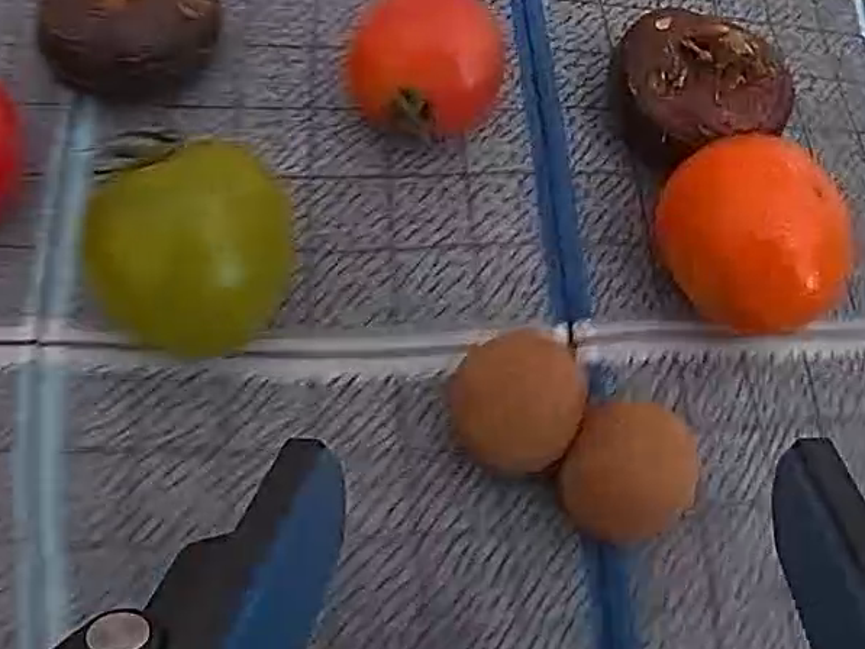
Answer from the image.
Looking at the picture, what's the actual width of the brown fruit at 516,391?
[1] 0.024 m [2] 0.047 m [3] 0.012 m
1
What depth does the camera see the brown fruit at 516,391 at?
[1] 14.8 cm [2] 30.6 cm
1
